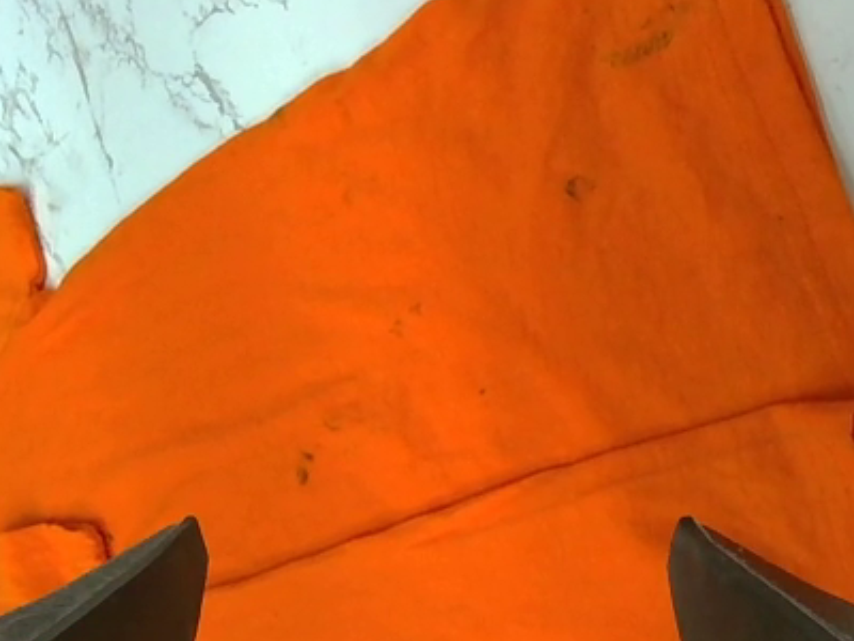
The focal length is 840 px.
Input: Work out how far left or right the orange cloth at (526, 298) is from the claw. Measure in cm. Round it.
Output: right by 3 centimetres
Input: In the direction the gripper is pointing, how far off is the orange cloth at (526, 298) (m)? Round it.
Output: 0.14 metres
